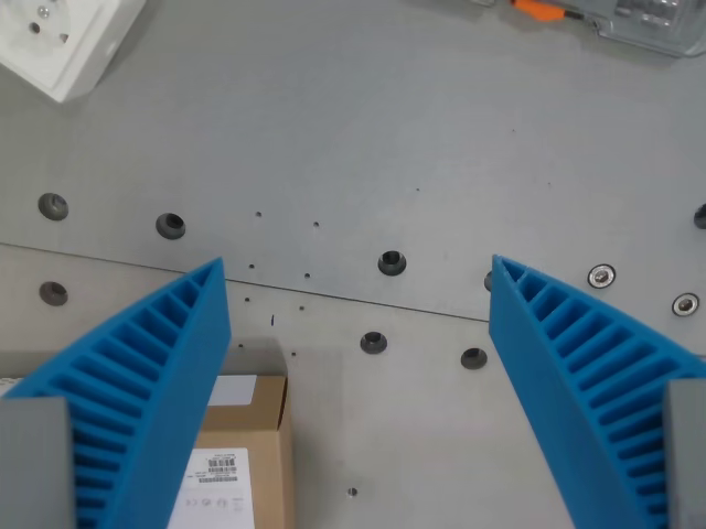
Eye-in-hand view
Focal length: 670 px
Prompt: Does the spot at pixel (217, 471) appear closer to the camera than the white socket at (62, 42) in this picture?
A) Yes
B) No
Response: B) No

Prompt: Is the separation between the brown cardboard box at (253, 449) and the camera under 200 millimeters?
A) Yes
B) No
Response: B) No

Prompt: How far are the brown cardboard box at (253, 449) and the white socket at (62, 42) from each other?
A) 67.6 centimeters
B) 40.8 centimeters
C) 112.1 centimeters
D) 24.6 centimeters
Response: D) 24.6 centimeters

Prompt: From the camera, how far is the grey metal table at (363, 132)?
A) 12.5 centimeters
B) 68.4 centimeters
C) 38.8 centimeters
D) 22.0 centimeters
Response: C) 38.8 centimeters

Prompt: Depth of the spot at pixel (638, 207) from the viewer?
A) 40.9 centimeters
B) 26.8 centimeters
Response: A) 40.9 centimeters

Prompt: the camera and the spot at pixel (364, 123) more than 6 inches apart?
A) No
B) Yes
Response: B) Yes

